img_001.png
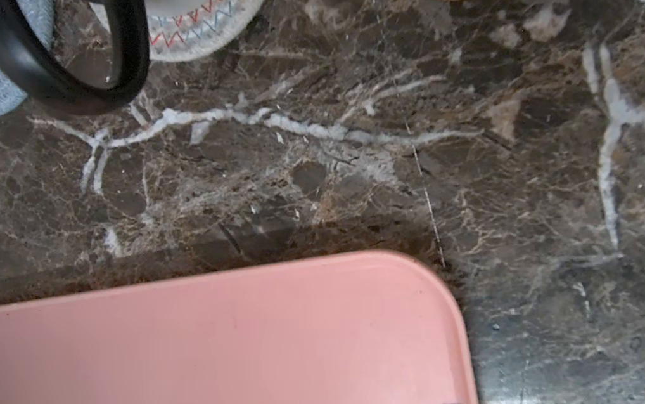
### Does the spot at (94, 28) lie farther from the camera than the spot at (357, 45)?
yes

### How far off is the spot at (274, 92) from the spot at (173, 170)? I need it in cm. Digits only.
6.4

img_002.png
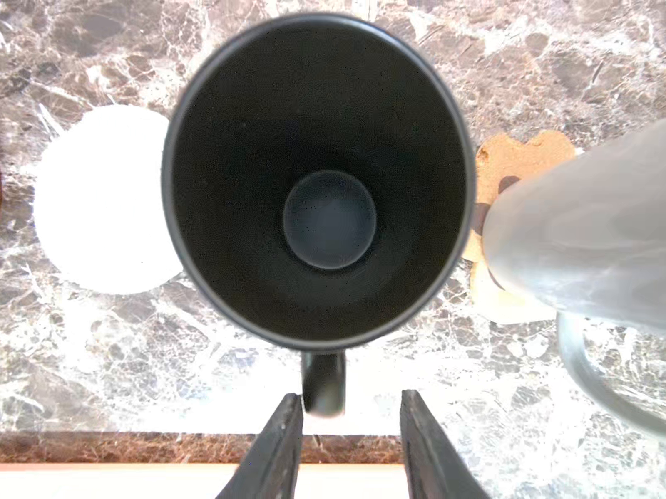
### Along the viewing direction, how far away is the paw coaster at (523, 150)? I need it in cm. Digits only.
18.1

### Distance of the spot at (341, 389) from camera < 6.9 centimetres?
no

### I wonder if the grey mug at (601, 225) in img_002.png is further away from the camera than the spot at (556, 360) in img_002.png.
no

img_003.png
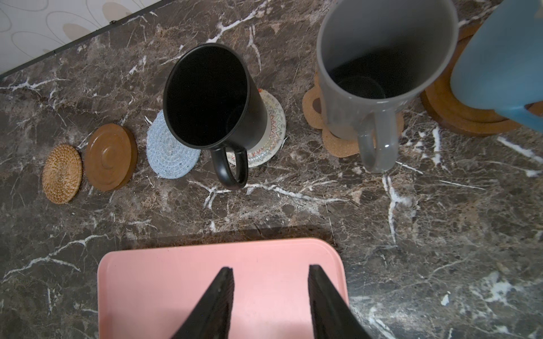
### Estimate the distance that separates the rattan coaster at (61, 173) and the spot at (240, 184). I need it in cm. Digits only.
40.7

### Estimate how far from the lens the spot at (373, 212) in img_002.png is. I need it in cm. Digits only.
17.5

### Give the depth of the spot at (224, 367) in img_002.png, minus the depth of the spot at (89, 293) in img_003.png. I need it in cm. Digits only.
-14.3

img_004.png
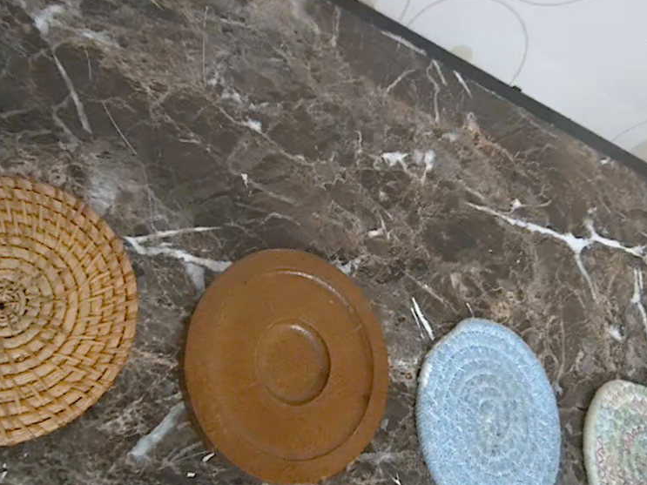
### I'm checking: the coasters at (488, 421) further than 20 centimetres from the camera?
yes

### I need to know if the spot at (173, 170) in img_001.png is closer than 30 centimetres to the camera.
yes

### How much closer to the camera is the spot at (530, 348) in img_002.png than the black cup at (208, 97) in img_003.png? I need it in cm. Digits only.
3.5

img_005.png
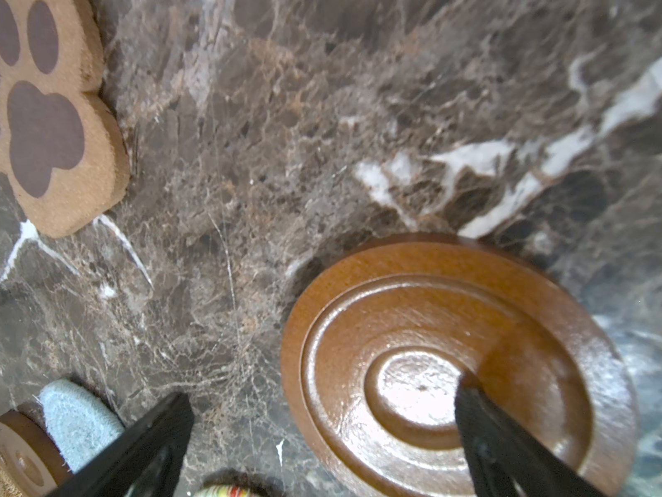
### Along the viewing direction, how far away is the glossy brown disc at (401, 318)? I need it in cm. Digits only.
9.2

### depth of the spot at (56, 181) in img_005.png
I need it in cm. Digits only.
13.6

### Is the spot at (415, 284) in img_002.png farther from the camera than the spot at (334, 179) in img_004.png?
no

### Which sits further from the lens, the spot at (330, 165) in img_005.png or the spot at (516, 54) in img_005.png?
spot at (330, 165) in img_005.png

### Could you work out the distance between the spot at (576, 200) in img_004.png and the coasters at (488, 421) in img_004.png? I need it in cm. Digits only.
19.9

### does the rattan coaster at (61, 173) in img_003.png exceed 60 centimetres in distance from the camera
no

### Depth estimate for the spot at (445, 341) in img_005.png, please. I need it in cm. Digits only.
9.0

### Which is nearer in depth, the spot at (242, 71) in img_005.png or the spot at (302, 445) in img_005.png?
spot at (242, 71) in img_005.png

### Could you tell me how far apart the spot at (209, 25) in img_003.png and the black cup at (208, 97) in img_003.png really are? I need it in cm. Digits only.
16.3

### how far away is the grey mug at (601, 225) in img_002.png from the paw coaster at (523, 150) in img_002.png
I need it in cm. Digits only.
10.6

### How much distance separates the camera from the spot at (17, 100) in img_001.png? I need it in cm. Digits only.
23.6

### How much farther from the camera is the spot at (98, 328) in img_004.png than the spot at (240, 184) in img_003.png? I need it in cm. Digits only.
7.0

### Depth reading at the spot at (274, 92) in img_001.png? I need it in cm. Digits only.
19.2

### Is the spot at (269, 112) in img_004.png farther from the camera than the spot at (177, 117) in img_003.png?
yes

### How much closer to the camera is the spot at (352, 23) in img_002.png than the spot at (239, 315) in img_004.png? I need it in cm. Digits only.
20.9

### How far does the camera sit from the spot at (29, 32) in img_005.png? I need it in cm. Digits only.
11.6

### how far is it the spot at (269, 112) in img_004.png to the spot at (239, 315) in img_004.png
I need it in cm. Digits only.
12.1

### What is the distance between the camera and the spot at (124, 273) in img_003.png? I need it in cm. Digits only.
30.7

